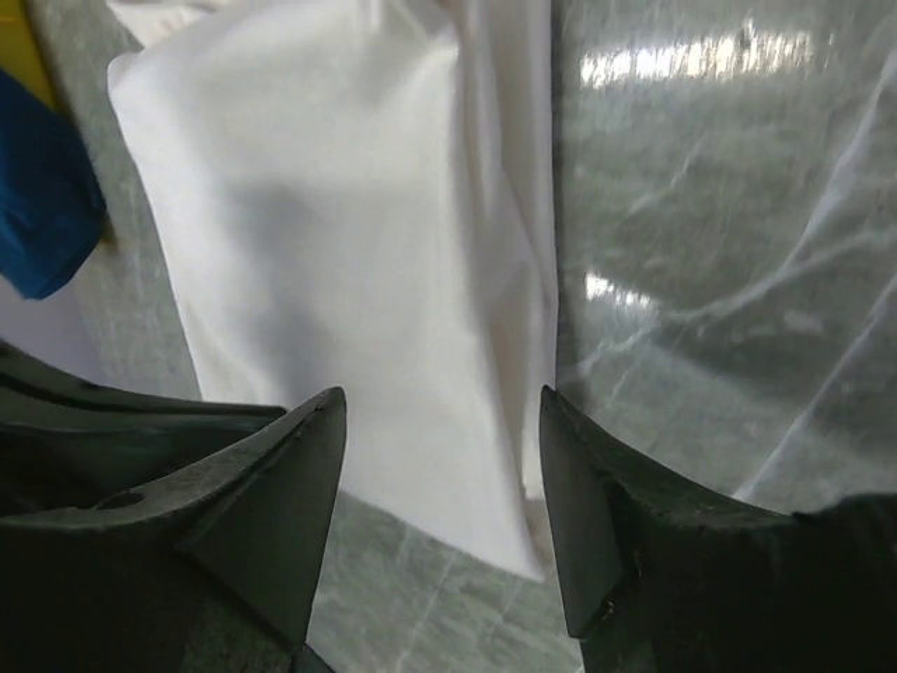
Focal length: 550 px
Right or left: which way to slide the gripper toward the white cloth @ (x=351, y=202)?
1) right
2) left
2
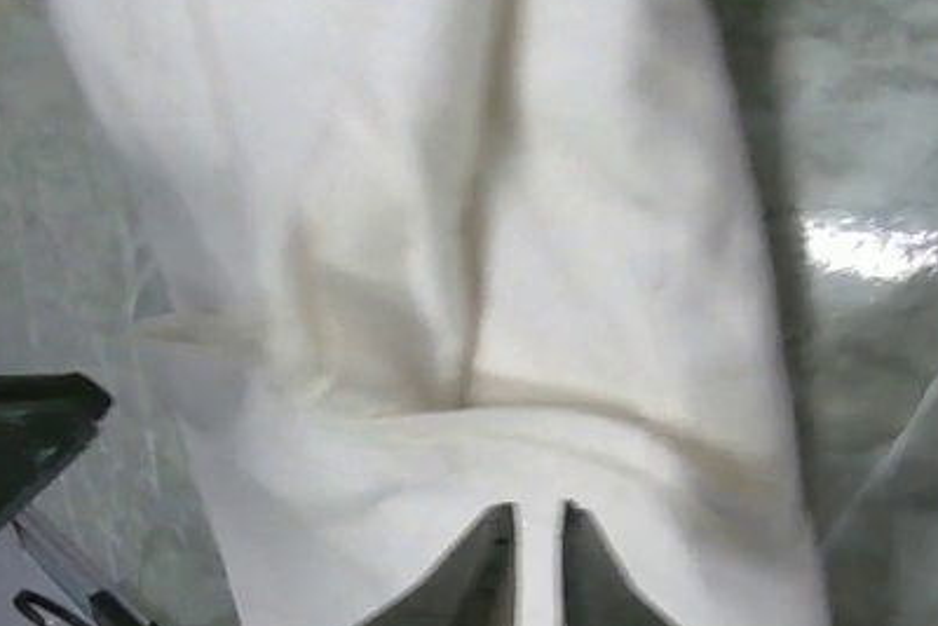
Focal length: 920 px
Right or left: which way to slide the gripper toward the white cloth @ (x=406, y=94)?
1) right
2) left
2
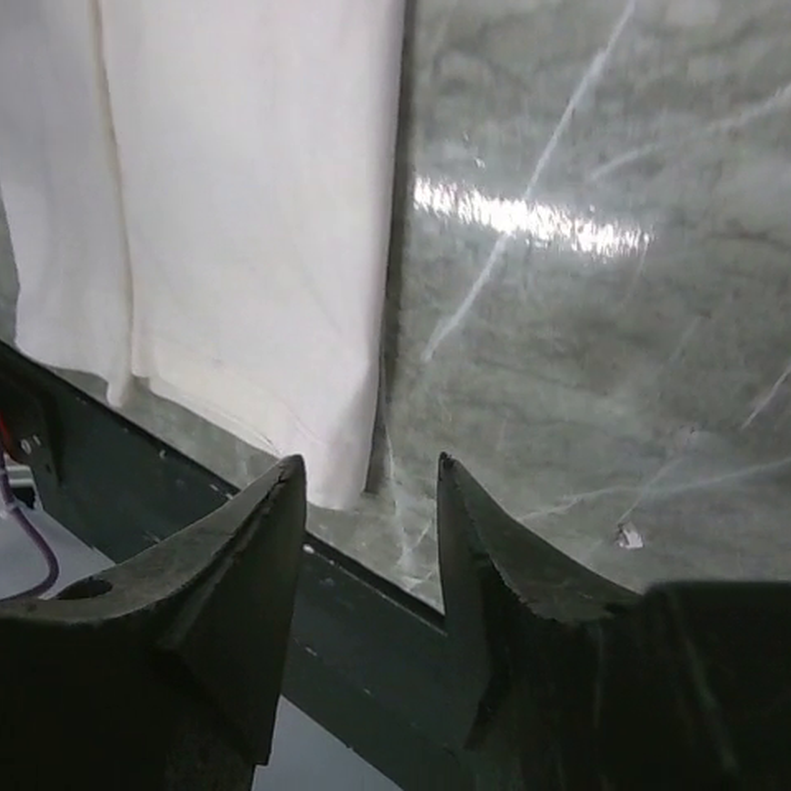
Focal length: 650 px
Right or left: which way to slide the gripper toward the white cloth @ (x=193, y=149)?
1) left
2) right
1
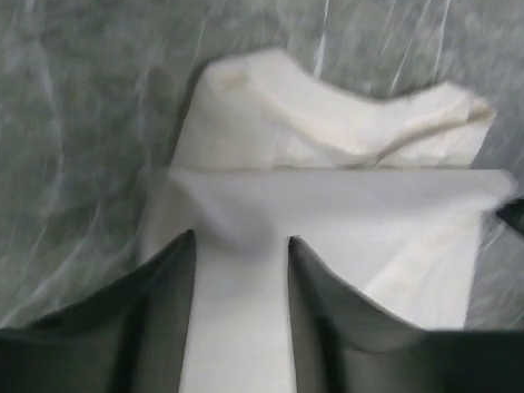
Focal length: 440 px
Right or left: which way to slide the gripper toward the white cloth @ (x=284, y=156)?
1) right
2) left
1
